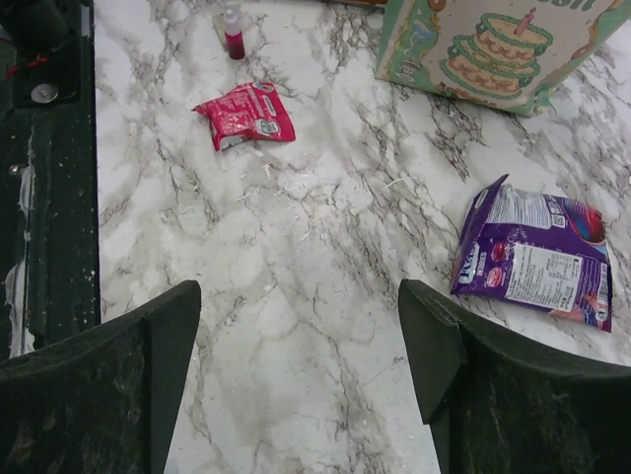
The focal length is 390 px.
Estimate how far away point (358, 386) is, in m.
0.326
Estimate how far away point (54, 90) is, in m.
0.445
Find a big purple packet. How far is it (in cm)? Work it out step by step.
Pixel: (533, 247)
Opposite edges: (462, 230), (609, 266)
Apparent size = sqrt((609 - 462)^2 + (266 - 230)^2) = 151 px
Actual size: about 12.9 cm
Distance from the camera = focal length * actual size / apparent size = 390 * 12.9 / 151 = 33.3 cm
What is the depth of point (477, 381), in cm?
8.1
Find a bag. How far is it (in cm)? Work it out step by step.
Pixel: (494, 53)
Opposite edges: (378, 57), (586, 57)
Apparent size = 586 - 378 = 208 px
Actual size: about 20.5 cm
Distance from the camera = focal length * actual size / apparent size = 390 * 20.5 / 208 = 38.4 cm
